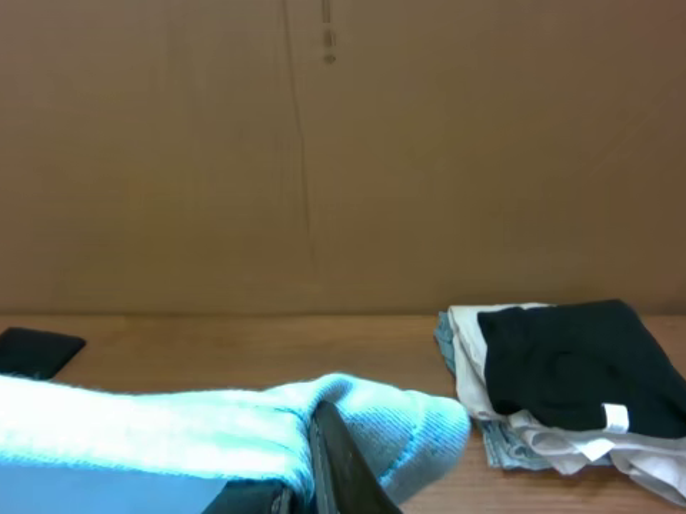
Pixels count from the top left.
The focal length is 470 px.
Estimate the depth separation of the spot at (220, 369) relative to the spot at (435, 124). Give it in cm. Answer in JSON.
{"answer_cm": 18.4}
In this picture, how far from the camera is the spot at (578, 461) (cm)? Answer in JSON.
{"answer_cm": 58.4}
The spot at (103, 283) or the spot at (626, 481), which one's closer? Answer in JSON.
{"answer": "spot at (626, 481)"}
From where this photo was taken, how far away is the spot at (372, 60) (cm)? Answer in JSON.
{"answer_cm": 56.9}
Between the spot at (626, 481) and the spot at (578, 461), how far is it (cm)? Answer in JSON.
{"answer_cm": 8.3}
